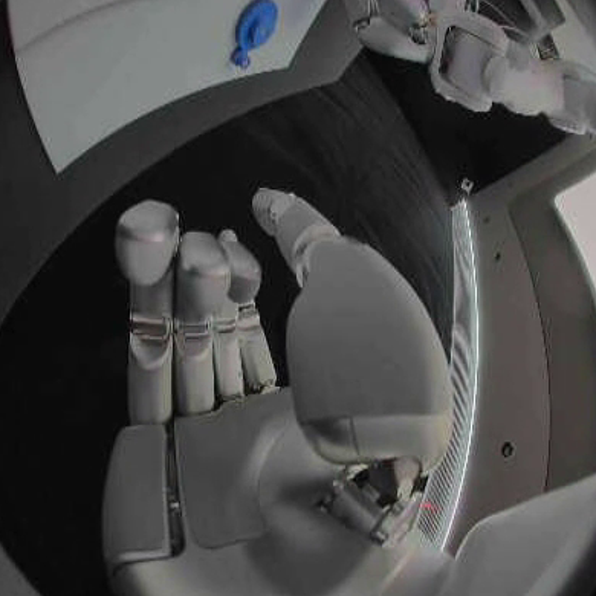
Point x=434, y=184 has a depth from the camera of 210 cm.
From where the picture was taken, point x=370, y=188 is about 112 cm away.
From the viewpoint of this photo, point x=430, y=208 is 178 cm away.
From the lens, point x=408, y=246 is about 130 cm away.
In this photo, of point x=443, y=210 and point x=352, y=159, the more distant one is point x=443, y=210.
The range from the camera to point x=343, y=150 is 102 cm.
